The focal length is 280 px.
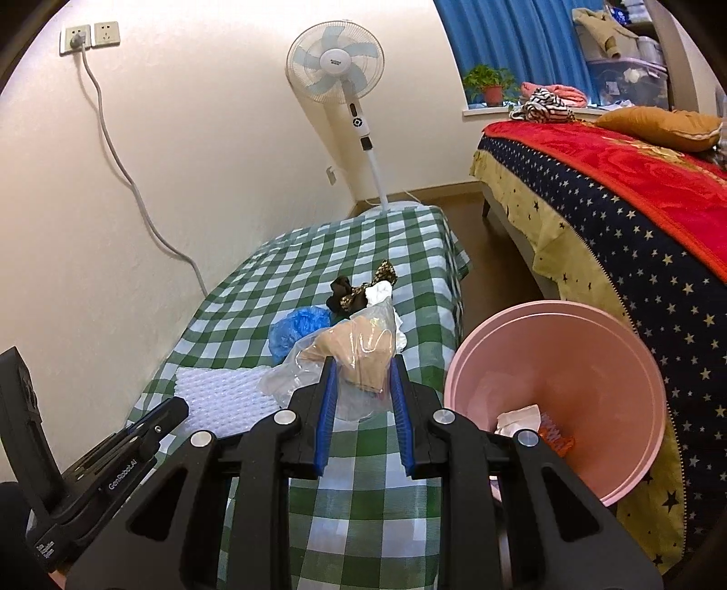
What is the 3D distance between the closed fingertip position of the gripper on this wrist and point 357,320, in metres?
0.028

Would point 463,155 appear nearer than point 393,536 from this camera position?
No

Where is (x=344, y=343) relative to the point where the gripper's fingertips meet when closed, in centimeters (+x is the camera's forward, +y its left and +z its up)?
(0.3, 1.0, 1.5)

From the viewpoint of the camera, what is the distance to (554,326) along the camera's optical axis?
0.965 ft

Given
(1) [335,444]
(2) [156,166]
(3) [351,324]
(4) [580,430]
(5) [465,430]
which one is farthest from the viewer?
(2) [156,166]

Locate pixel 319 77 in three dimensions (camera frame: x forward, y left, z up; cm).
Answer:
(94.9, 19.3, 98.9)

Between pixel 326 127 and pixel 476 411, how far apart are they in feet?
4.969

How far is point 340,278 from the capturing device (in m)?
0.380

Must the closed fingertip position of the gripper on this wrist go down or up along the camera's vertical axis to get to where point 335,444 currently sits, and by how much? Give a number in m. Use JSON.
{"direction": "down", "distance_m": 0.096}

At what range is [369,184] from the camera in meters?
1.585

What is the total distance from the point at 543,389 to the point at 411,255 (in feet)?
0.993

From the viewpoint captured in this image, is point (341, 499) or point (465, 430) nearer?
point (465, 430)

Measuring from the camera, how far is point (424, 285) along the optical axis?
1.205 ft

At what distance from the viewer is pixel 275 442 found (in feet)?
0.216

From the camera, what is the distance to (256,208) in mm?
750

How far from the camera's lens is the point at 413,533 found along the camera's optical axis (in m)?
0.142

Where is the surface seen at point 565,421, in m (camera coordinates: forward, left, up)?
(0.323, -0.319, -0.195)

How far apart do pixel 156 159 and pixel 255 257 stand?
363mm

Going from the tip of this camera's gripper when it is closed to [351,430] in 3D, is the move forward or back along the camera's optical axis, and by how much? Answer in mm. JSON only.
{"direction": "forward", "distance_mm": 107}

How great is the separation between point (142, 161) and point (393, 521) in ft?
2.176

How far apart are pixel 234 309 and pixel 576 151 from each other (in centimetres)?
70.3

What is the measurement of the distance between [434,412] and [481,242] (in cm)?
118.4

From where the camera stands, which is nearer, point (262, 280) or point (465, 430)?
point (465, 430)

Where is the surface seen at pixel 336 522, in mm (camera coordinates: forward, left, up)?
(165, 21, -174)

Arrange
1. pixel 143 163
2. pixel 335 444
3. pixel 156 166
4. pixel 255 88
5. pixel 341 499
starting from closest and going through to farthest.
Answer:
pixel 341 499, pixel 335 444, pixel 143 163, pixel 156 166, pixel 255 88

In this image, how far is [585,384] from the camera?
0.916 feet

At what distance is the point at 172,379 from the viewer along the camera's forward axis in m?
0.343
